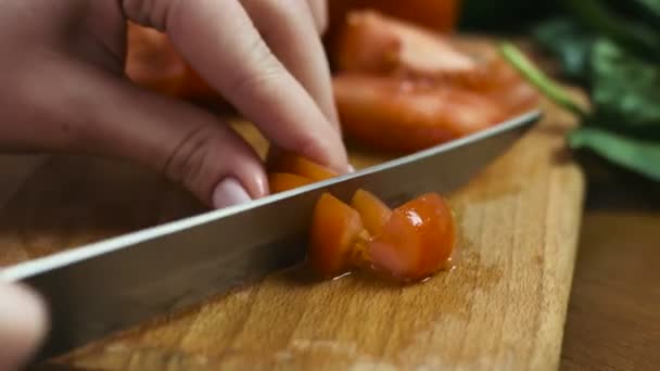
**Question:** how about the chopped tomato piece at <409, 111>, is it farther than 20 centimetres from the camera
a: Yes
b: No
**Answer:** a: Yes

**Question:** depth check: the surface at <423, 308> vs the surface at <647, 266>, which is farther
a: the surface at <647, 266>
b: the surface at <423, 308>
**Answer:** a: the surface at <647, 266>

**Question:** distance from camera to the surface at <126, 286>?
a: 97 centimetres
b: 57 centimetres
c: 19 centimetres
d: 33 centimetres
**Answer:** d: 33 centimetres

